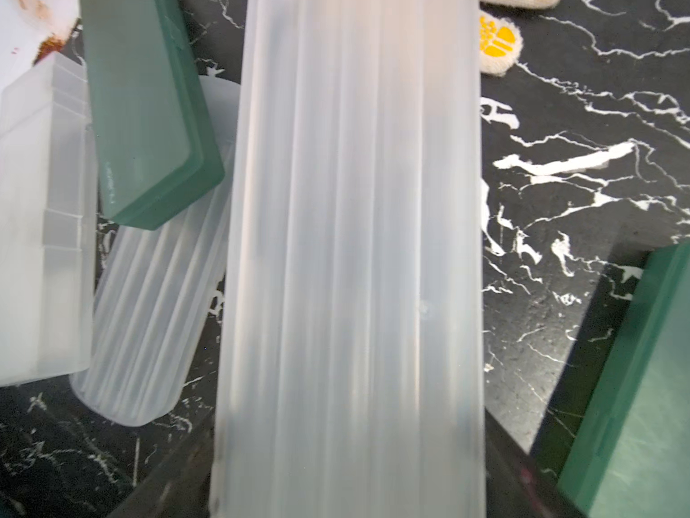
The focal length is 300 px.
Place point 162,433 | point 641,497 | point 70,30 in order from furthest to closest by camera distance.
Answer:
point 70,30
point 162,433
point 641,497

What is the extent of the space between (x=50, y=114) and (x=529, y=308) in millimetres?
333

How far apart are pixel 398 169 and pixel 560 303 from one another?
13.5 centimetres

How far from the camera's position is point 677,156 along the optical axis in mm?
164

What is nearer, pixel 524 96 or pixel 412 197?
pixel 412 197

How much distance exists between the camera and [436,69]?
9.5cm

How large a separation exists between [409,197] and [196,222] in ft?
0.53

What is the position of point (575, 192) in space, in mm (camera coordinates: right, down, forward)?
(132, -36, 171)

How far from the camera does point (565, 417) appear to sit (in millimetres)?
163

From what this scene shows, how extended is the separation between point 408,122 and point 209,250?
0.513 feet

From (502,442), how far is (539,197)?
13.9 centimetres

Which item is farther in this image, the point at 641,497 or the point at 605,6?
the point at 605,6

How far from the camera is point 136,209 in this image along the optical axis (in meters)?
0.17

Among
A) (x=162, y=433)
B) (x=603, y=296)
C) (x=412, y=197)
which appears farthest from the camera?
(x=162, y=433)

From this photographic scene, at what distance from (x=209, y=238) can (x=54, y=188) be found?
107 mm

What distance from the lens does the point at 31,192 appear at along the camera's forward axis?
19.2 centimetres

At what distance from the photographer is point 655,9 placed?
172 millimetres

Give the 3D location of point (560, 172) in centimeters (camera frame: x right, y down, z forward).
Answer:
(12.5, -4.7, 17.4)

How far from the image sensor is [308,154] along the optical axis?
99 millimetres

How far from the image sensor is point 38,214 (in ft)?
0.62

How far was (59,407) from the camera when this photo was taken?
8.71 inches

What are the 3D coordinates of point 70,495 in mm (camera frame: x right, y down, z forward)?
(-188, 152, 213)

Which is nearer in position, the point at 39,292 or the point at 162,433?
the point at 39,292
